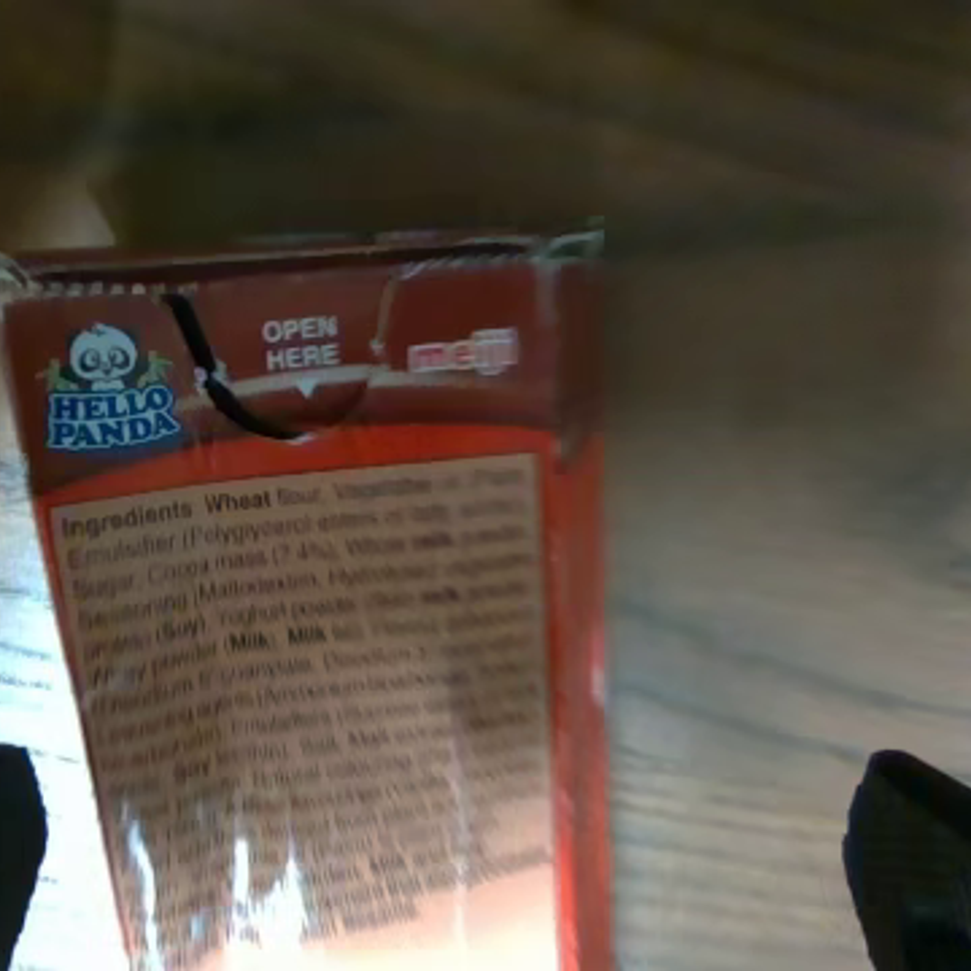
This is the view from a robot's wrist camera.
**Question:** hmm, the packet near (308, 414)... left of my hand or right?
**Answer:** left

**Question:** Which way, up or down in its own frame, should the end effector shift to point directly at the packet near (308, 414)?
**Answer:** up

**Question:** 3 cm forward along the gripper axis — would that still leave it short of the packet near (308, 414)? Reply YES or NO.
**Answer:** NO

